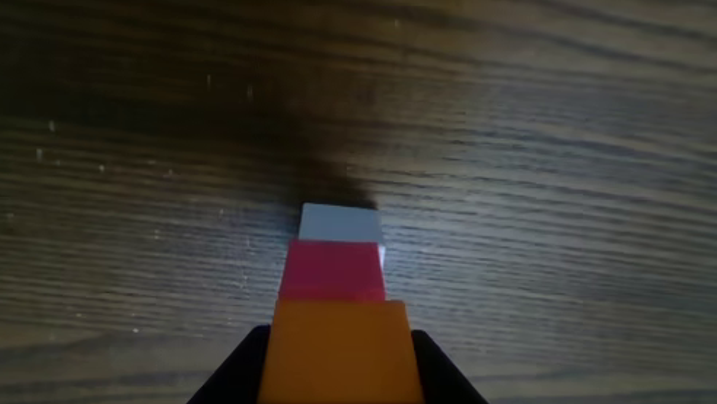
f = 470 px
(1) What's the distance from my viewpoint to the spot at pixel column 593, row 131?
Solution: 15.7 centimeters.
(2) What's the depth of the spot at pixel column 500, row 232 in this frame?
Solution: Around 16.9 centimeters.
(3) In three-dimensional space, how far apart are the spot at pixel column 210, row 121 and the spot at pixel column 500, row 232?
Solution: Just about 10.6 centimeters.
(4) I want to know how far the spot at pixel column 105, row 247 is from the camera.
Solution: Depth: 16.3 centimeters.
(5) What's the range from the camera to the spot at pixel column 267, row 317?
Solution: That's 17.7 centimeters.
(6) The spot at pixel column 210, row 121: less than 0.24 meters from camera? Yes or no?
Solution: Yes
